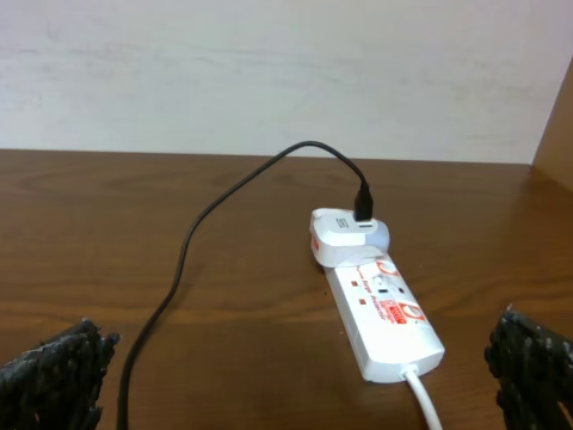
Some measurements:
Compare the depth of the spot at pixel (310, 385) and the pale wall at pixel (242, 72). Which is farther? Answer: pale wall at pixel (242, 72)
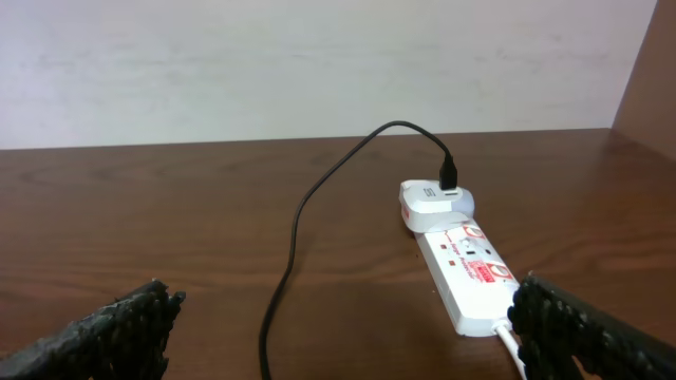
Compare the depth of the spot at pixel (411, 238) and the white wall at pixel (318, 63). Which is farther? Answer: white wall at pixel (318, 63)
